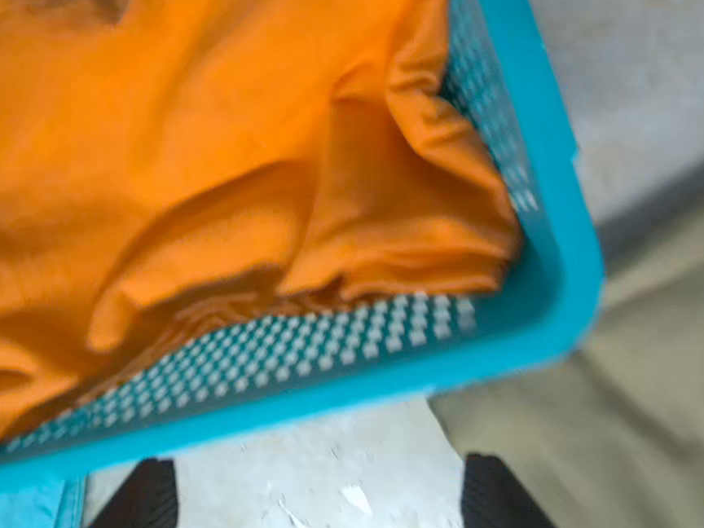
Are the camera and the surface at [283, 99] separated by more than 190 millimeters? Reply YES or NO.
YES.
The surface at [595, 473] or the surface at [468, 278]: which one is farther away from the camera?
The surface at [595, 473].
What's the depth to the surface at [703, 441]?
277 millimeters.
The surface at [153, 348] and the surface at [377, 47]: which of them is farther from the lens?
The surface at [153, 348].
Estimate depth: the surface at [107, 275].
288 millimeters.
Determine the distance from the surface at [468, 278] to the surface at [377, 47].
99 millimeters.
